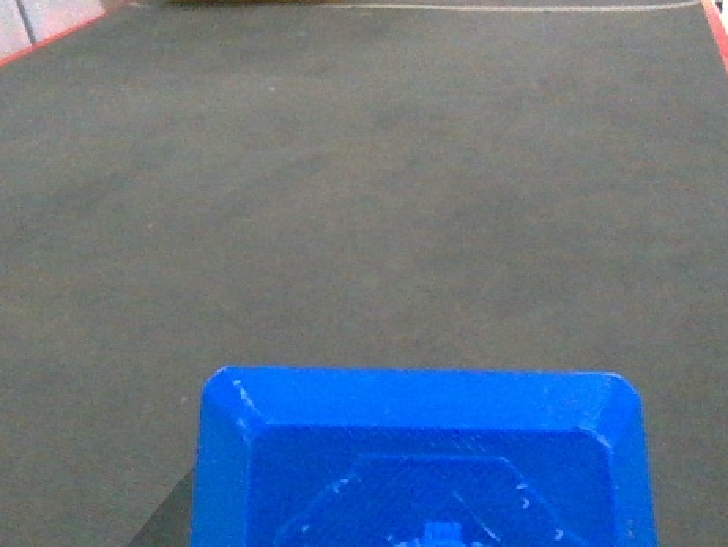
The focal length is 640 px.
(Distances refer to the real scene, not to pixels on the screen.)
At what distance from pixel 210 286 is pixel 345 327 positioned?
0.455 ft

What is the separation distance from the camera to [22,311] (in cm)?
54.5

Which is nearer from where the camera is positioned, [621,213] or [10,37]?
[621,213]

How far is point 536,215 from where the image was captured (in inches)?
25.11

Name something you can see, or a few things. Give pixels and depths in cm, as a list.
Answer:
- grey conveyor belt [297, 189]: 70.9 cm

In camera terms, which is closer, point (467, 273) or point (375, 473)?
point (375, 473)

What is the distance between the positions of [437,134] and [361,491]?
0.78 meters

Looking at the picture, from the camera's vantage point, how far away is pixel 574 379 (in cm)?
7.0

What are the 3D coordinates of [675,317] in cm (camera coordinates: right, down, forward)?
(24.2, 3.5, 49.9)

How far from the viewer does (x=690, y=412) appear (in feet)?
1.37

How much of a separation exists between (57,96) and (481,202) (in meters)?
0.75

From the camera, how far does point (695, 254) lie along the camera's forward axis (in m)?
0.57

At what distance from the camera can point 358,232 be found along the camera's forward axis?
0.63 meters

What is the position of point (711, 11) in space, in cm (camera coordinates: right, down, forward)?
(60.2, -45.4, 113.7)

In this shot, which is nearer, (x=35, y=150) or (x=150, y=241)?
(x=150, y=241)

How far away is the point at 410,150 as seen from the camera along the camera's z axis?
77.9 cm

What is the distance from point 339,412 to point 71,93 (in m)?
1.12

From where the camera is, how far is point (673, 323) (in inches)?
19.37
